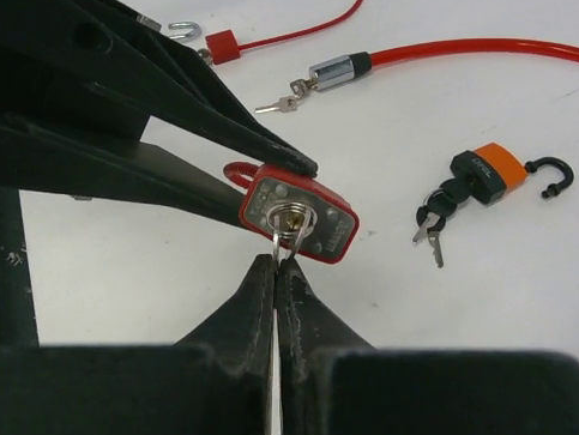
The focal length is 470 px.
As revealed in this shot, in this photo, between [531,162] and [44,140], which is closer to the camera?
[44,140]

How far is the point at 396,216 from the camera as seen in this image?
1.247ft

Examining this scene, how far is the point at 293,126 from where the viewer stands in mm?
446

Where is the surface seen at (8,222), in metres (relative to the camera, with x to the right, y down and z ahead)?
(-0.257, 0.004, 0.421)

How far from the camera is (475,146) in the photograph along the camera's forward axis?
413mm

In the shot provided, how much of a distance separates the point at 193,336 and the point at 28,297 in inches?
13.98

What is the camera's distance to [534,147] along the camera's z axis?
40.7cm

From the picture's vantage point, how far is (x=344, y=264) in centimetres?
36.0

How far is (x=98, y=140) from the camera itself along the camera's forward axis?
0.456ft

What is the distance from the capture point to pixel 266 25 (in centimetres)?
54.0

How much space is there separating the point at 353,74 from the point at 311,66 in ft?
0.138

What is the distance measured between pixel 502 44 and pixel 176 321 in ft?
1.353

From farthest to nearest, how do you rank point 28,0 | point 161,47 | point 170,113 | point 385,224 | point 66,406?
1. point 385,224
2. point 161,47
3. point 170,113
4. point 28,0
5. point 66,406

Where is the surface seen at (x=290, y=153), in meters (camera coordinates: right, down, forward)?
(0.000, -0.020, 0.150)

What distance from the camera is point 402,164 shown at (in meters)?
0.409

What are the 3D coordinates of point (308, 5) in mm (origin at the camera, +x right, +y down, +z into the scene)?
(23, -254, 556)

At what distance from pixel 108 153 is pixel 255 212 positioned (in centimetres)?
4.7

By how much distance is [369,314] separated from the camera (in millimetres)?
336

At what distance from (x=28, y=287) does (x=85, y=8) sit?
30.9cm

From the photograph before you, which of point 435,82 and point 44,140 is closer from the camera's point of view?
point 44,140

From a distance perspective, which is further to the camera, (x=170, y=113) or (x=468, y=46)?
(x=468, y=46)

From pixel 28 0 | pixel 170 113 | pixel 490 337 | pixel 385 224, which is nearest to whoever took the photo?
pixel 28 0

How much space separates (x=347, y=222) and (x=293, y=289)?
0.032m
